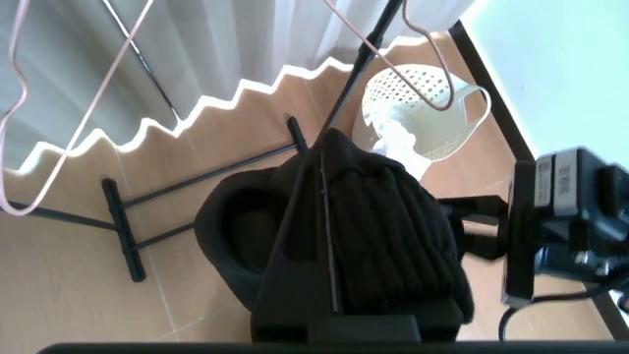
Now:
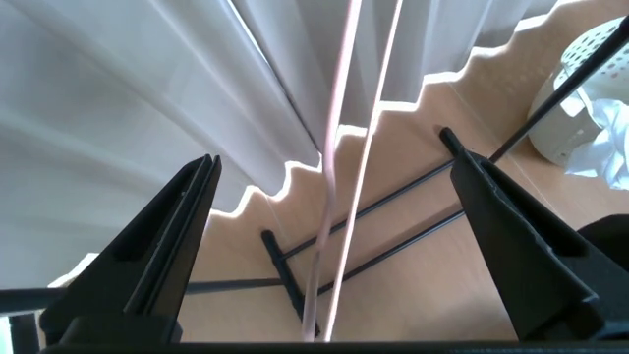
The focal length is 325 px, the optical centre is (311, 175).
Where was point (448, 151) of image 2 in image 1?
[291, 137]
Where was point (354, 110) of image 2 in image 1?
[212, 82]
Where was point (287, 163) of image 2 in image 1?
[144, 120]
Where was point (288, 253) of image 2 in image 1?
[127, 203]
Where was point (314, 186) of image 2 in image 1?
[167, 147]
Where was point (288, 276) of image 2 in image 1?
[123, 225]
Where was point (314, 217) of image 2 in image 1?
[161, 173]
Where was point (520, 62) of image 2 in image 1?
[360, 78]
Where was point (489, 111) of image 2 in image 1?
[329, 112]
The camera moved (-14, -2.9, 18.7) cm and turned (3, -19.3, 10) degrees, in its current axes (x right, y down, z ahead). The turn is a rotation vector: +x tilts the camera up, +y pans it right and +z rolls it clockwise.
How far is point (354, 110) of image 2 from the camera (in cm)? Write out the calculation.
Match in image 1: (212, 82)
Lens distortion: small
Without the rotation = (212, 82) rotated by (-3, 19.3, -10) degrees = (312, 112)
Disparity in x = 312 - 354 = -42 px
Pixels from centre = 312 - 311 = 1 px
Depth = (focal length * move right - pixels from centre * move ahead) / disparity = (325 * (-14) - 1 * 18.7) / (-42) = (-4550 - 18.7) / (-42) = -4568.7 / (-42) = 108.8 cm
